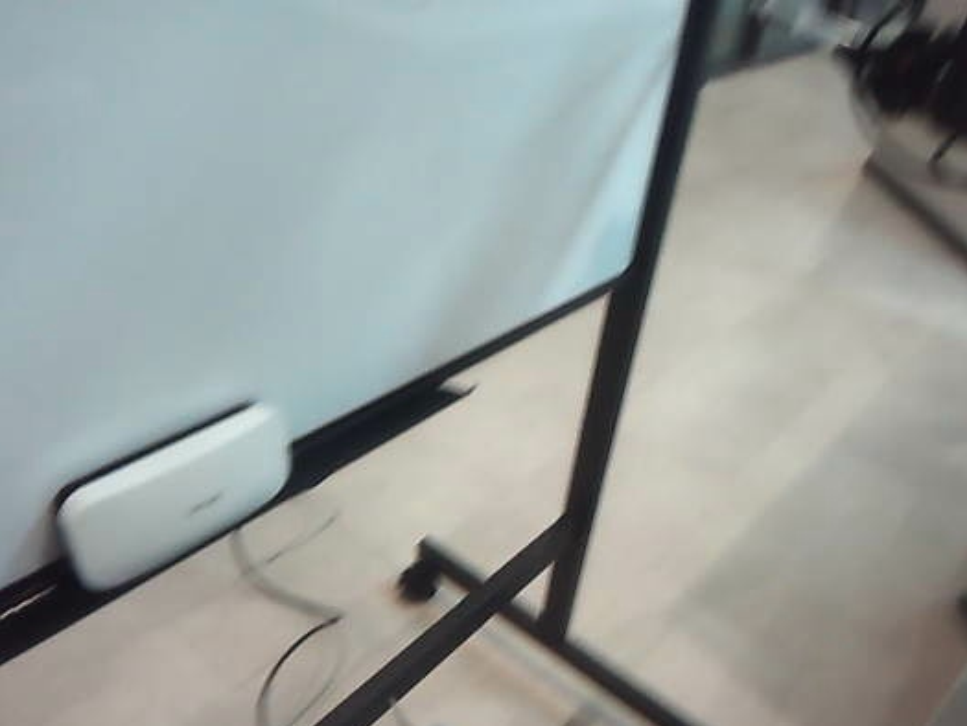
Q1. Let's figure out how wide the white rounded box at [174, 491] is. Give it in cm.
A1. around 6 cm

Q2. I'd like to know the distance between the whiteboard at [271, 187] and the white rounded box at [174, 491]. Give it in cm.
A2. around 17 cm

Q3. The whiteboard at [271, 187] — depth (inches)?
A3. around 18 in

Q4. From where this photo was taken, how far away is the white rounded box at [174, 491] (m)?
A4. around 0.45 m

